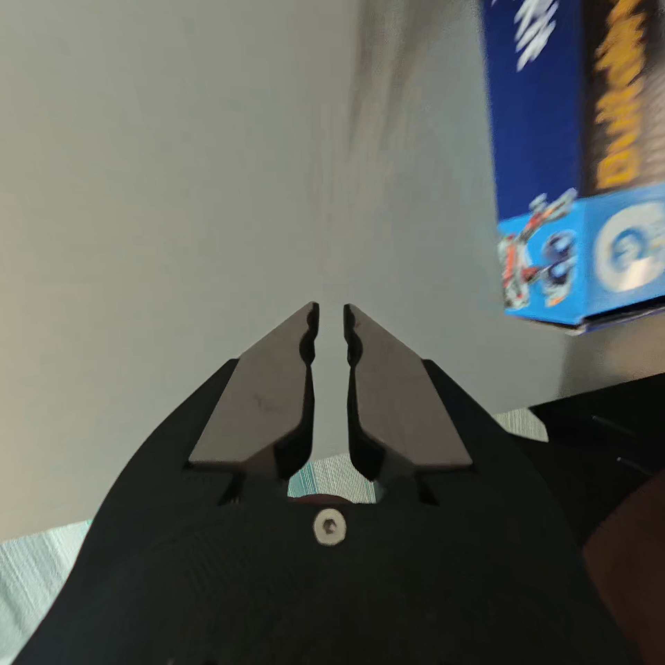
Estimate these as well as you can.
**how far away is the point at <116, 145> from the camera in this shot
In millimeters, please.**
That's 154 mm.

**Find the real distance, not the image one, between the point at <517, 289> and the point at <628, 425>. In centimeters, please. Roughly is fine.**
Estimated: 26 cm.

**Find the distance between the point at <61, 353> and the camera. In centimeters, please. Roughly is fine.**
Roughly 17 cm from the viewpoint.

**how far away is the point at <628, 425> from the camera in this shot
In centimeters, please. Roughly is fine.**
That's 30 cm.

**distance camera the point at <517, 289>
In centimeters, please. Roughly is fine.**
Roughly 19 cm.

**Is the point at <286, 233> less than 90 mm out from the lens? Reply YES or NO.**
NO

